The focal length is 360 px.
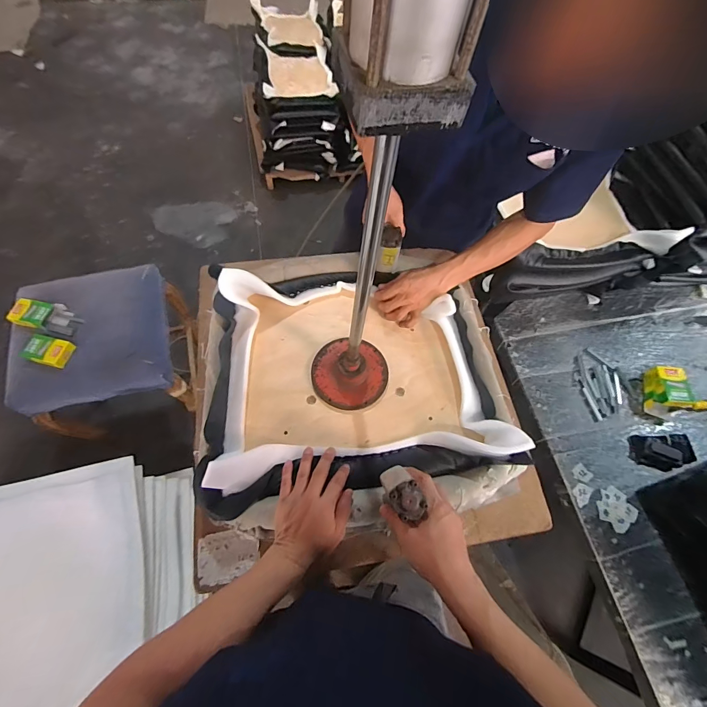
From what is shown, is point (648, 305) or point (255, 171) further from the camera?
point (255, 171)

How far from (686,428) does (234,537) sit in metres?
1.238

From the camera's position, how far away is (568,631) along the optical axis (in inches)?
55.79

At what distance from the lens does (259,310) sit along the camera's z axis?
2.512 ft

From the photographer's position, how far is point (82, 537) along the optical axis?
970 millimetres

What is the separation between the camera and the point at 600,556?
2.949ft

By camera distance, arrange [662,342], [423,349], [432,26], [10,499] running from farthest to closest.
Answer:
[662,342], [10,499], [423,349], [432,26]

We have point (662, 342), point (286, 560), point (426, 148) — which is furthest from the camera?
point (662, 342)

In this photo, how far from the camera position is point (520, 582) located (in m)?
1.562

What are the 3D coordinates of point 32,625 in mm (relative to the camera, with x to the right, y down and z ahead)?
(-756, 641, 859)

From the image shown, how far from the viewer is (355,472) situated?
2.049 ft

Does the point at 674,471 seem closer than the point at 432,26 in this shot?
No

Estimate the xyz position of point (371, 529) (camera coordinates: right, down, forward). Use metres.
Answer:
(0.030, 0.302, 0.625)

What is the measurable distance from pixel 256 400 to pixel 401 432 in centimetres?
27.6

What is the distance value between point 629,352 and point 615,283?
0.809 feet

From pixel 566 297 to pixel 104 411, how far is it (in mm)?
1973

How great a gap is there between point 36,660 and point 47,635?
0.150ft

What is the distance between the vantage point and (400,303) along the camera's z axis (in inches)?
29.19

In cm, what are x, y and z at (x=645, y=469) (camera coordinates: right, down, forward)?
(80.2, 31.8, 100.4)

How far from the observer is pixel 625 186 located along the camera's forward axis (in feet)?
3.771

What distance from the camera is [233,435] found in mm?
649

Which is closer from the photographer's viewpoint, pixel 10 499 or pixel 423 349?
pixel 423 349

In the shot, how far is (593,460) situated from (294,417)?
850 millimetres
